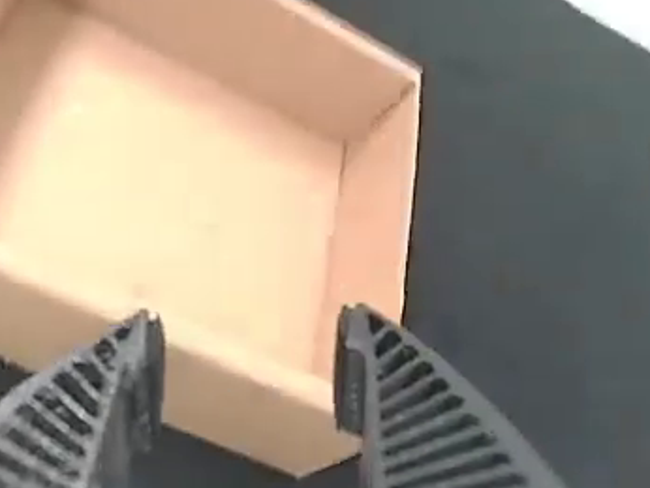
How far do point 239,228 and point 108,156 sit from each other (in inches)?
2.30

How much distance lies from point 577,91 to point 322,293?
227 mm

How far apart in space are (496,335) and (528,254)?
0.051 meters

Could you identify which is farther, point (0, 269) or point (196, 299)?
point (196, 299)

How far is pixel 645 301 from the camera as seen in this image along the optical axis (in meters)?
0.434

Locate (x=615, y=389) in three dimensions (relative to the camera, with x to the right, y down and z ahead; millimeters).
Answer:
(127, 64, 400)

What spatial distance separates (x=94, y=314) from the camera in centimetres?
23.8

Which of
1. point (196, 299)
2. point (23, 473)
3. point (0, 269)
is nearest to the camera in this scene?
point (23, 473)

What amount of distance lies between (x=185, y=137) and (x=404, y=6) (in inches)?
6.49

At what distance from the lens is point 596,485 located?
14.65 inches

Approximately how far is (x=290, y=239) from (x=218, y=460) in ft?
0.311

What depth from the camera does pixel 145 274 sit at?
0.996 ft

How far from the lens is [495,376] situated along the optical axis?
1.220 feet

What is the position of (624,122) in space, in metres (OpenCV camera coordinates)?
(0.166, -0.068, 0.493)

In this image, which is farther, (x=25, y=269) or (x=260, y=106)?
(x=260, y=106)

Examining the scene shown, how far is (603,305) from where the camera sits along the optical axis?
0.420 m

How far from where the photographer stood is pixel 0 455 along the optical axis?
94 millimetres

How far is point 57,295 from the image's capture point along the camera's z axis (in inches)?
9.17

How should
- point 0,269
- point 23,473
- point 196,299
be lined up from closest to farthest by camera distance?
point 23,473, point 0,269, point 196,299

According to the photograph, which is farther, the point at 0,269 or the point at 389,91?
the point at 389,91

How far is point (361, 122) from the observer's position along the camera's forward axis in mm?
368

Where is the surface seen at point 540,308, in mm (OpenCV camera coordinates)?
(96, 29, 401)

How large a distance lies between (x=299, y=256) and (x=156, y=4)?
0.116 meters
